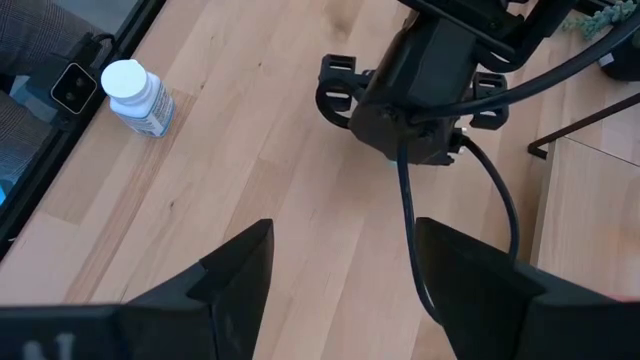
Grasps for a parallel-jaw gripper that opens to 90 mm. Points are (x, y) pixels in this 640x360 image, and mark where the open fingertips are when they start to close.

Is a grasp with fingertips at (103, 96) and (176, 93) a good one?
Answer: Yes

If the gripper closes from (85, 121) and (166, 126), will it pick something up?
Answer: No

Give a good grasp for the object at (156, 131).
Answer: [[105, 118], [171, 77]]

